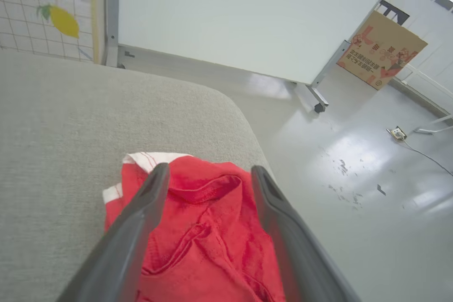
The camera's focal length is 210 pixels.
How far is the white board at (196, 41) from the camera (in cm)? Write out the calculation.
True size ≈ 106.7 cm
Opposite edges: (118, 41), (341, 41)
Size in the image = 341 - 118 = 223 px
Distance = focal length · true size / size in the image = 210 · 106.7 / 223 = 100.5 cm
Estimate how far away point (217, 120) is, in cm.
35.0
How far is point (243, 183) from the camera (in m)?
0.19
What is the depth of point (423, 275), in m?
0.67
